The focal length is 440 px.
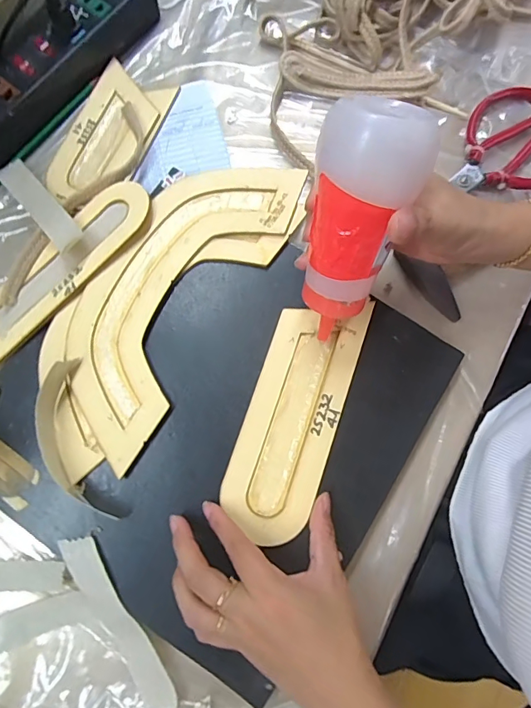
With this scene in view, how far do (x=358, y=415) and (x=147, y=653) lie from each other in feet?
0.774

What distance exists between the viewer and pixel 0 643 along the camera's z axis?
1.074 feet

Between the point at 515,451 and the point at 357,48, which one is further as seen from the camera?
the point at 357,48

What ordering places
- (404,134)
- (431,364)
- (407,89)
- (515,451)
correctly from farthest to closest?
1. (407,89)
2. (431,364)
3. (515,451)
4. (404,134)

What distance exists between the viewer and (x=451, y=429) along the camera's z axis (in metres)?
0.369

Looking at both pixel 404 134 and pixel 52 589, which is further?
pixel 52 589

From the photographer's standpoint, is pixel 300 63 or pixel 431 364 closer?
pixel 431 364

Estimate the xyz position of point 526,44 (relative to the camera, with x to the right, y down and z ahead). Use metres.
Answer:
(0.258, -0.305, 0.434)

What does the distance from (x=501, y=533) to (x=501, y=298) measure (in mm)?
203

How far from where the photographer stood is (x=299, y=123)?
42.3 cm

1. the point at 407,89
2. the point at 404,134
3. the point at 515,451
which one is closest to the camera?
the point at 404,134

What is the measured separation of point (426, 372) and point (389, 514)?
0.119 metres

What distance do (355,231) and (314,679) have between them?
266 mm

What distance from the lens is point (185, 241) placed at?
0.366 metres

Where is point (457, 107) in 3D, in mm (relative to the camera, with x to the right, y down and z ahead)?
(187, -240, 427)

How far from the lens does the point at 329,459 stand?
1.111ft

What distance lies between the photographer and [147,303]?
1.168 ft

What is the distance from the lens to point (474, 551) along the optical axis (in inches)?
12.67

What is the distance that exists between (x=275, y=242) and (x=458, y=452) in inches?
9.16

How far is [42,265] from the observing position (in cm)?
37.3

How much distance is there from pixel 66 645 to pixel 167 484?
141mm

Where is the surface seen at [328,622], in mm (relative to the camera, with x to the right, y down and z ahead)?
(39, 166, 272)

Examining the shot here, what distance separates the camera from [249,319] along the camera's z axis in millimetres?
362
